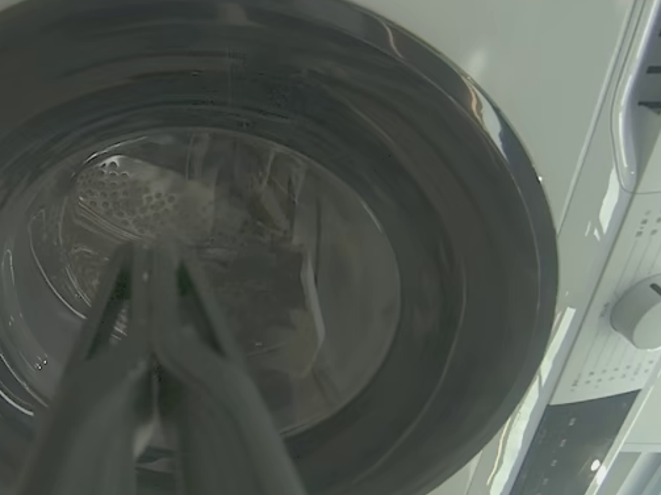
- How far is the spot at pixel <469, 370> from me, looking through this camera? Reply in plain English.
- The estimated depth of the spot at pixel <469, 370> from the camera is 0.481 m.
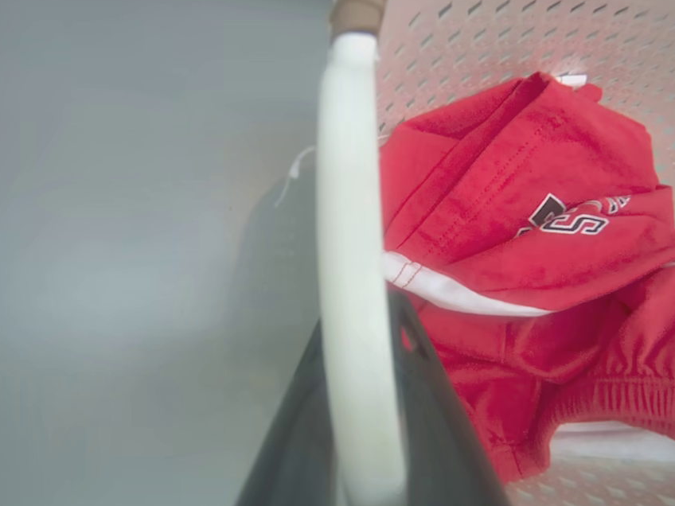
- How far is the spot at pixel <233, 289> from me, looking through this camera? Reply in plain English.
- The estimated depth of the spot at pixel <233, 289> from the camera is 0.228 m.
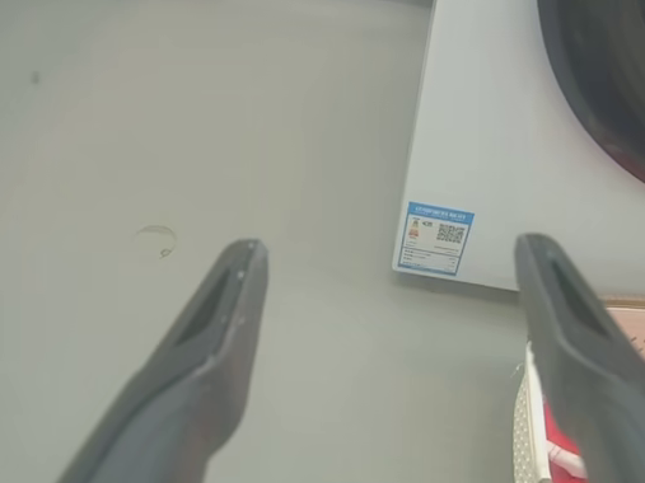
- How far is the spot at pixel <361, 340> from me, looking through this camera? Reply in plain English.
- The estimated depth of the spot at pixel <361, 340> from the camera is 0.692 m.
